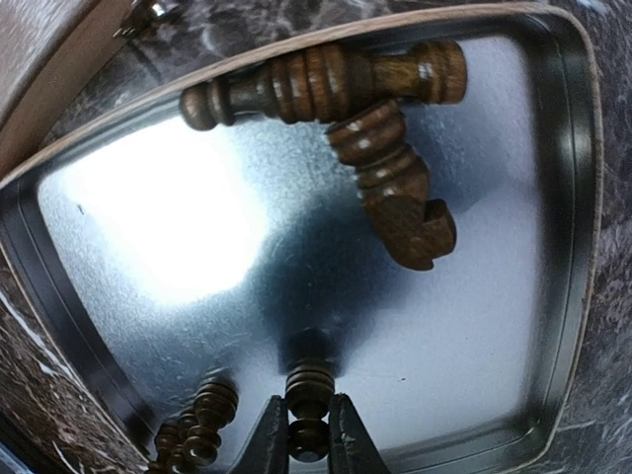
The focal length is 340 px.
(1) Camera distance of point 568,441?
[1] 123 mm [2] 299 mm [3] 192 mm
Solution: [1] 123 mm
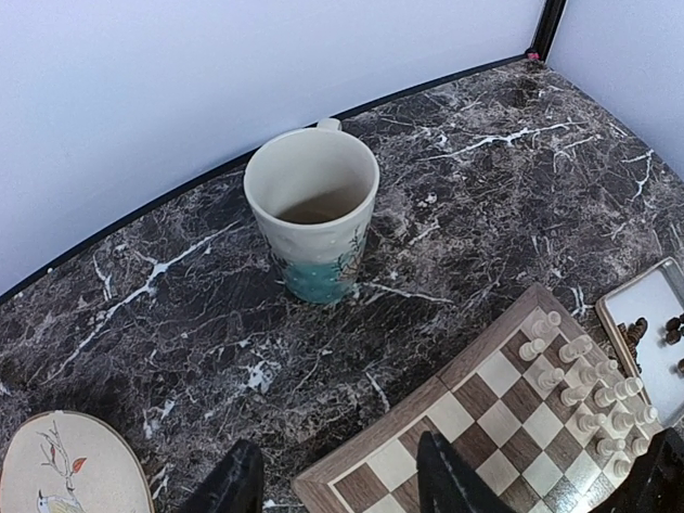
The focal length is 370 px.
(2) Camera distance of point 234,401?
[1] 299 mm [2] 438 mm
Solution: [1] 299 mm
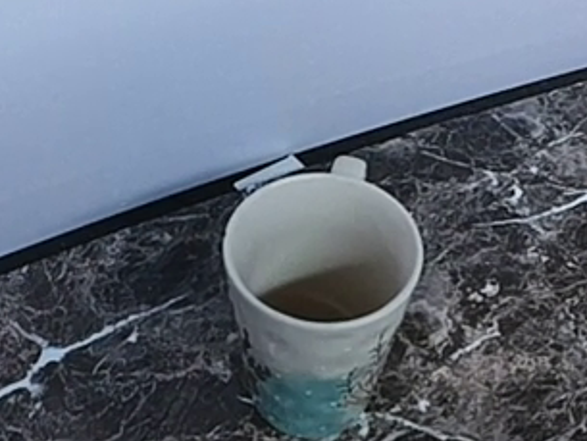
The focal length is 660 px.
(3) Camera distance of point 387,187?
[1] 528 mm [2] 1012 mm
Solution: [1] 528 mm
